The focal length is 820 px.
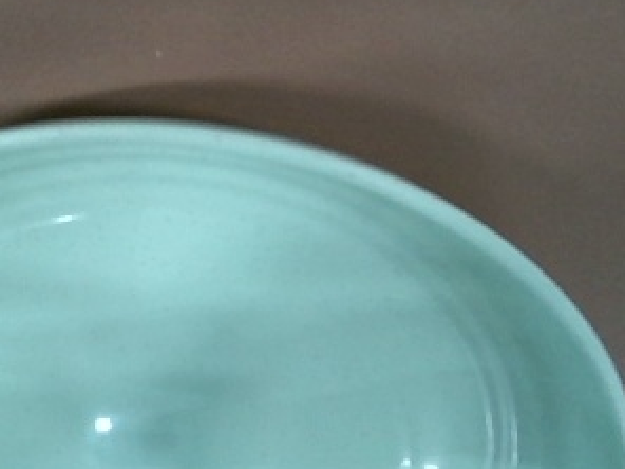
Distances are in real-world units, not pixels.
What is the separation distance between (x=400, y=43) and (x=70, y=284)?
0.07 meters

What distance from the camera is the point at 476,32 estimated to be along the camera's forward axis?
0.14 m

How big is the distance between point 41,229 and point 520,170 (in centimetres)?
8.9

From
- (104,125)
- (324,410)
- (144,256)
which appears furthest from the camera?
(324,410)

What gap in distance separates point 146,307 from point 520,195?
0.243 ft

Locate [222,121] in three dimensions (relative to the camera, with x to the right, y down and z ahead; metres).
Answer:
(-0.016, -0.020, 0.145)

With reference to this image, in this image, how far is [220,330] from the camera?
0.533ft

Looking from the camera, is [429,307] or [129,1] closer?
[129,1]

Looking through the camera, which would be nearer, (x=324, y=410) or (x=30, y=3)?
(x=30, y=3)

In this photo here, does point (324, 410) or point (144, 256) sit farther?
point (324, 410)

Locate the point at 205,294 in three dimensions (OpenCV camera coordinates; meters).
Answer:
(-0.021, 0.012, 0.158)

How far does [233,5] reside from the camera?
13.5cm

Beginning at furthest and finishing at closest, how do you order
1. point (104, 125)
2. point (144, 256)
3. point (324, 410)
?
point (324, 410) → point (144, 256) → point (104, 125)

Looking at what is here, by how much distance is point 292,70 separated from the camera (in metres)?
0.14

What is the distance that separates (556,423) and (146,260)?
88mm

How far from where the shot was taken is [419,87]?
14.5cm

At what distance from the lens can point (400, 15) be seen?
0.454 ft

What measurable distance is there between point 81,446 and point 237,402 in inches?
1.45

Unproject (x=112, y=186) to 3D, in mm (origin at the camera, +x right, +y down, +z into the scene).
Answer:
(-36, -8, 142)

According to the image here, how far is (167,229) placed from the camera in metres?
0.15

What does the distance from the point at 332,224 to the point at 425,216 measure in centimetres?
1.7

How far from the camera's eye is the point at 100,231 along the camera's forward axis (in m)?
0.15

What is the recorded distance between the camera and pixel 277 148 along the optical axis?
131 mm
